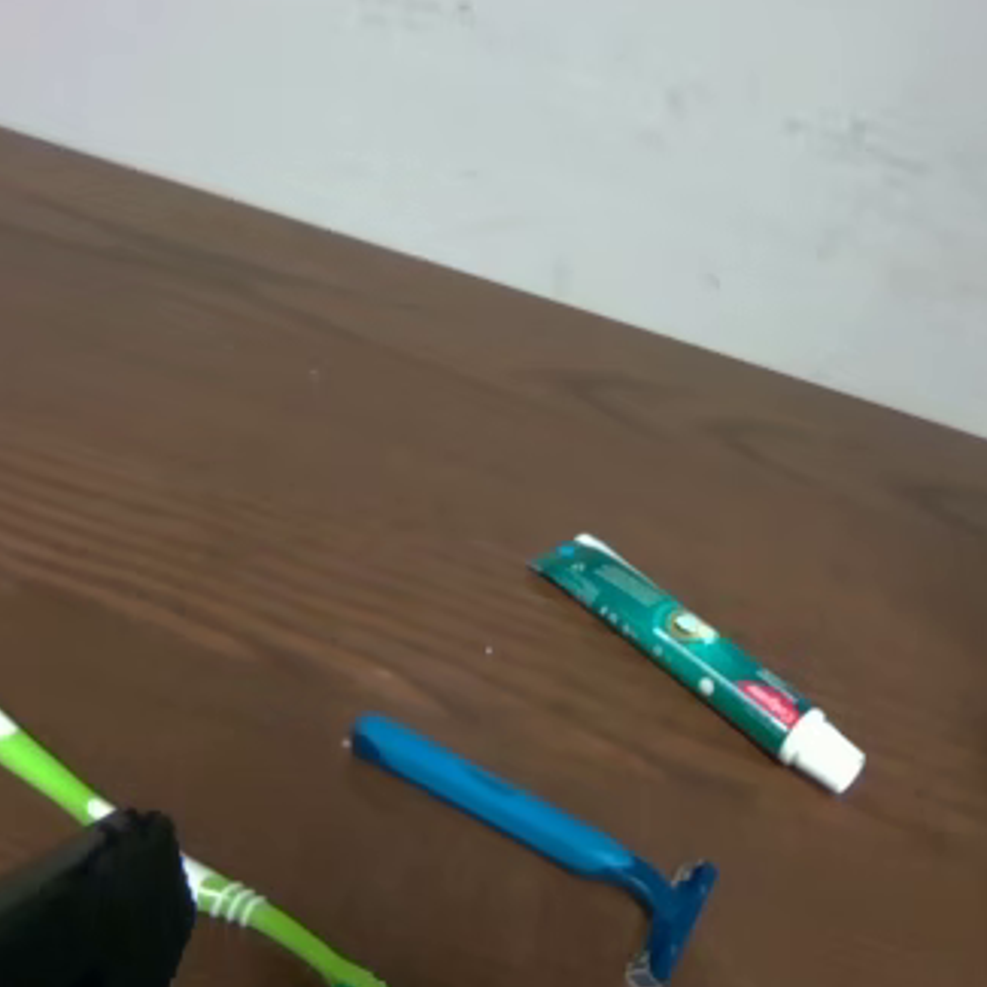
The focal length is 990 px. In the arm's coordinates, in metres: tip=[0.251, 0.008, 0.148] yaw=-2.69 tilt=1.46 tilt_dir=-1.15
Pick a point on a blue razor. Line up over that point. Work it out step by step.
Blue razor: at (390, 745)
Going straight down, the gripper lands: below the image
Error right in the image: about -0.026 m
Error up in the image: about 0.145 m
Image right, in the arm's axes = (cos(yaw), sin(yaw)) = (cos(-2.69), sin(-2.69)) = (-0.900, -0.436)
Image up, in the arm's axes = (-sin(yaw), cos(yaw)) = (0.436, -0.900)
Move = error right * image right + error up * image up = -0.026 * (-0.900, -0.436) + 0.145 * (0.436, -0.900) = (0.087, -0.119) m
Goal = tip + move = (0.251, 0.008) + (0.087, -0.119) = (0.338, -0.111) m
Length of the move = sqrt(0.087^2 + (-0.119)^2) = 0.147 m
Lined up to begin with (within 0.02 m)? 0.147 >= 0.02, so no
